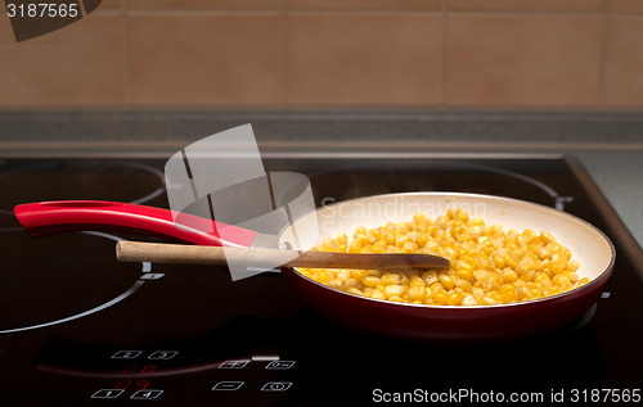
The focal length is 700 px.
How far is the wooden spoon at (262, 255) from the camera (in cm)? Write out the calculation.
Edges: (115, 251), (449, 263)
Actual span across the line of sight ≈ 32.6 cm
Span in pixels = √((449 - 115)² + (263 - 251)²) = 334 px
Depth = focal length · actual span / span in pixels = 700 · 32.6 / 334 = 68.3 cm
